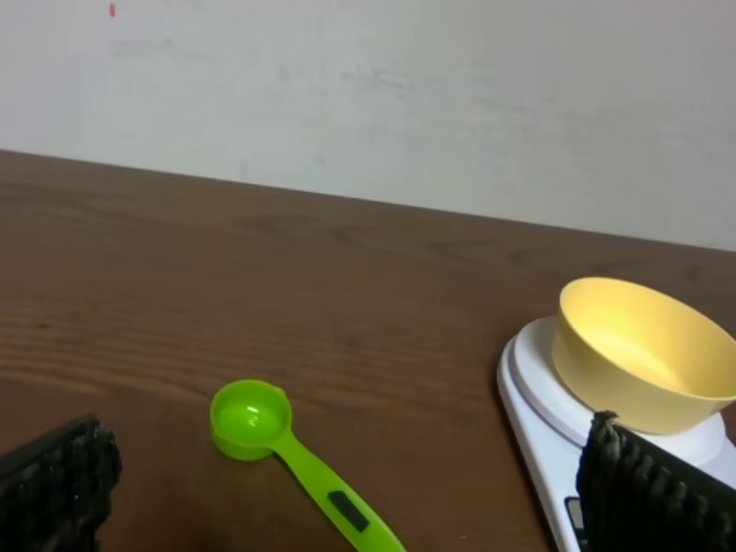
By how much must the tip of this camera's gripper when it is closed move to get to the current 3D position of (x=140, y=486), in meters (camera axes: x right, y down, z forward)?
(-0.114, 0.076, 0.158)

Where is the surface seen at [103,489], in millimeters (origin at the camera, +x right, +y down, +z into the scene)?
(-51, 42, 95)

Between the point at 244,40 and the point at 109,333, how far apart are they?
0.34 meters

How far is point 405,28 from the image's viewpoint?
51.9cm

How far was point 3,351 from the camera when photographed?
30.7 cm

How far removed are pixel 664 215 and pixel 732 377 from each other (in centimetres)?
42.7

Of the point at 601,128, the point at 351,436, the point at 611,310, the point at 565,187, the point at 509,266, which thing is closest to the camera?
the point at 351,436

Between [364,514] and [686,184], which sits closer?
[364,514]

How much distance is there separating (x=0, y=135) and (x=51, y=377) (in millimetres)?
399

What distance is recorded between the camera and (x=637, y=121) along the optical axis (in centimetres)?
60.0

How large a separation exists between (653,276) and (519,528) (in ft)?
1.43

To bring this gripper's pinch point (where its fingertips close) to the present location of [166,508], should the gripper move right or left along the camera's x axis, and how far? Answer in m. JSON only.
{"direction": "left", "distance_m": 0.098}

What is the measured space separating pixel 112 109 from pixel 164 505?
458 mm

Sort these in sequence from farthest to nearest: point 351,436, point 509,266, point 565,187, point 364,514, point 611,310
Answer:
point 565,187
point 509,266
point 611,310
point 351,436
point 364,514

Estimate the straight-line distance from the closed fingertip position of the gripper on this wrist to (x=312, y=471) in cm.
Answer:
19.2

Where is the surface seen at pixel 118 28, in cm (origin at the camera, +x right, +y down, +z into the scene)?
(-25.7, -25.6, 50.2)

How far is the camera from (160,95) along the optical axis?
1.771 ft

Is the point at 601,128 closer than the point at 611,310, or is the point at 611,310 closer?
the point at 611,310

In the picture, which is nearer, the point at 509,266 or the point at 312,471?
the point at 312,471

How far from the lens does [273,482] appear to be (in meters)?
0.27

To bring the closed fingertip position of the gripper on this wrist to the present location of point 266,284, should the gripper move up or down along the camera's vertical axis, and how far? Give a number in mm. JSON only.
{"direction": "up", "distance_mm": 27}

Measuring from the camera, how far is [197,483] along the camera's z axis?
26.1 cm

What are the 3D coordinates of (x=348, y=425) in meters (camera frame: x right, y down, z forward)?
(-0.012, 0.095, 0.317)

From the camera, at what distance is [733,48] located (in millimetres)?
561

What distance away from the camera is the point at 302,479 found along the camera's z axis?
0.881ft

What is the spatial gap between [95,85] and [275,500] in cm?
48.7

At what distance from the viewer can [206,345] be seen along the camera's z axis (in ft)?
1.15
